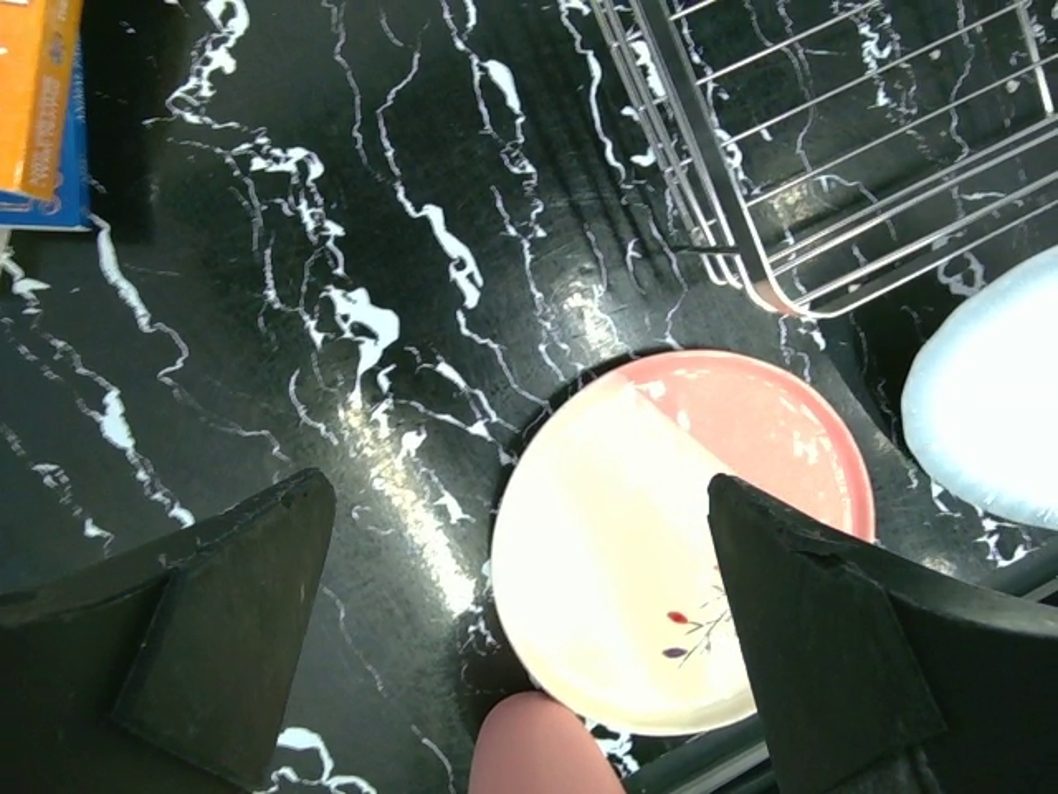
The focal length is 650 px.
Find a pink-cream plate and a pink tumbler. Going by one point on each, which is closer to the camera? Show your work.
Pink-cream plate: pixel (662, 530), depth ≈ 33.8 cm
Pink tumbler: pixel (538, 748), depth ≈ 28.0 cm
Compare the depths: 28.0 < 33.8
Answer: pink tumbler
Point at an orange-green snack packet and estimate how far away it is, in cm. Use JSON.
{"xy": [37, 100], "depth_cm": 23.2}
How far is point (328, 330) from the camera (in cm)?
30.6
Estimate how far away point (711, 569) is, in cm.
34.6
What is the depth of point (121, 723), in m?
0.072
